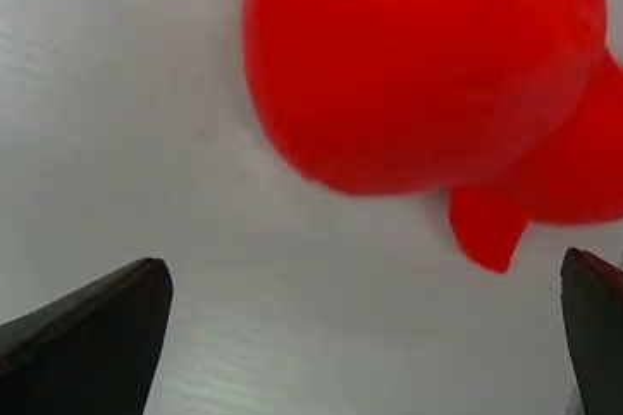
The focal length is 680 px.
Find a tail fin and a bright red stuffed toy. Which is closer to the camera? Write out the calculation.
Tail fin: at (489, 224), depth ≈ 26.4 cm
Bright red stuffed toy: at (424, 6), depth ≈ 18.2 cm
Compare the depths: 18.2 < 26.4
Closer: bright red stuffed toy
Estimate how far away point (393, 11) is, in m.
0.186
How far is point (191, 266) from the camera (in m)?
0.272
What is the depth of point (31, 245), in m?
0.257
